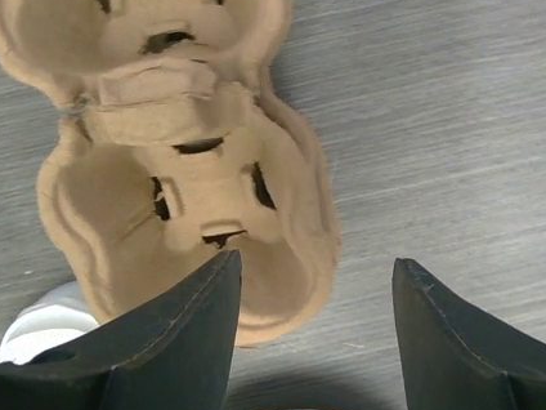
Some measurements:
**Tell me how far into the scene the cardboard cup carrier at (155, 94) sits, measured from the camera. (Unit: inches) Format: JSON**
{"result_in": 6.7}

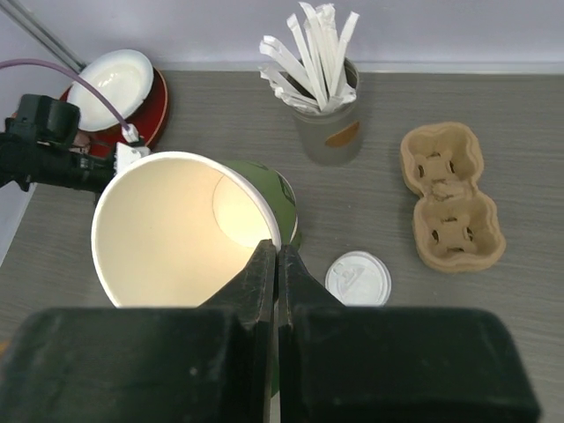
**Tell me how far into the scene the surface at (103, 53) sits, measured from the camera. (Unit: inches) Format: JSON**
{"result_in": 32.0}

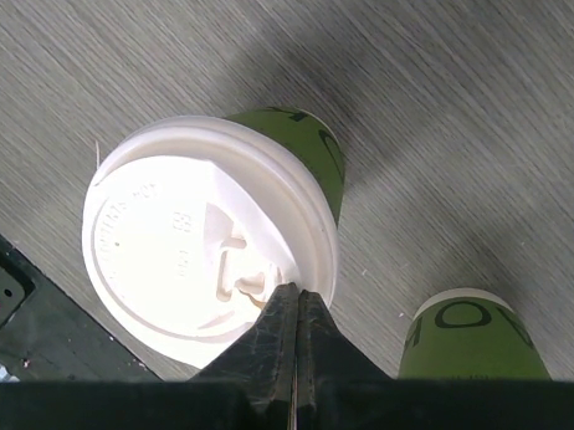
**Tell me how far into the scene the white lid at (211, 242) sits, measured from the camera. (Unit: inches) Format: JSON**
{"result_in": 5.9}

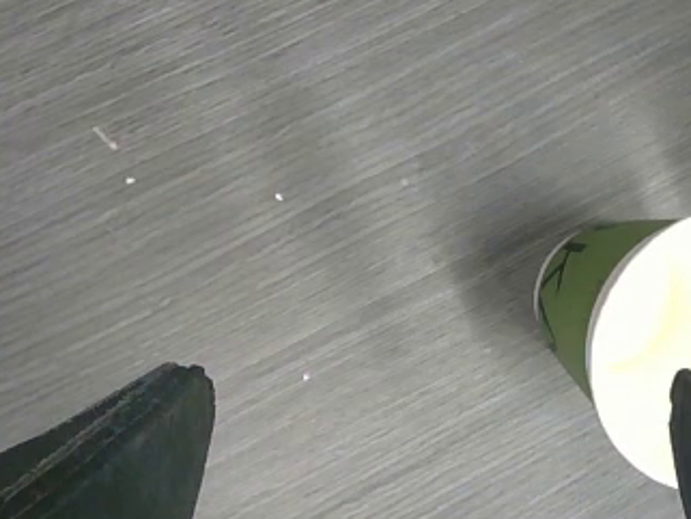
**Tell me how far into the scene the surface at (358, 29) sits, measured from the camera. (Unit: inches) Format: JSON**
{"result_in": 13.0}

